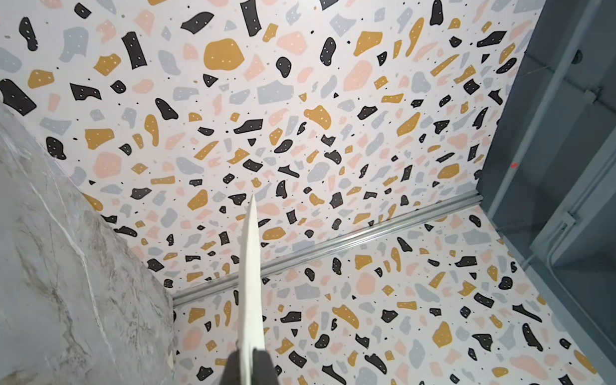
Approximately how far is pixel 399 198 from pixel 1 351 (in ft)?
2.962

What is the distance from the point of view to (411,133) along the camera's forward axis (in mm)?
830

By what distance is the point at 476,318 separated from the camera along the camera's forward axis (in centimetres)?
92.4

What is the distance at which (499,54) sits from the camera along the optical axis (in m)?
0.761

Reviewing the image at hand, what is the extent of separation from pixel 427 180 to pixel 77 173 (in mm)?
857

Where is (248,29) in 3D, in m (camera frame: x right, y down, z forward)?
(-0.097, -0.240, 0.513)

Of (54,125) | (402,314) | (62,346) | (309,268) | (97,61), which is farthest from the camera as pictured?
(309,268)

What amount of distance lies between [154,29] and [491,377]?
3.178ft

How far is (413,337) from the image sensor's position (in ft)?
2.952

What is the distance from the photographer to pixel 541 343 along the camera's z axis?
0.897m

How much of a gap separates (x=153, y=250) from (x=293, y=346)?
429 millimetres

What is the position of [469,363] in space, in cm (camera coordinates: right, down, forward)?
(36.6, 37.2, 86.9)

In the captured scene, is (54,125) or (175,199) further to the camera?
(175,199)

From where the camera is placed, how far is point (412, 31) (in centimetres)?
63.9

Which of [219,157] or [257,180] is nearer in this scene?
[219,157]

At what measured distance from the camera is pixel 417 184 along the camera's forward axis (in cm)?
97.8

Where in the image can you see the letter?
(251,271)

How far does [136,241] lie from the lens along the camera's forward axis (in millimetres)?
743
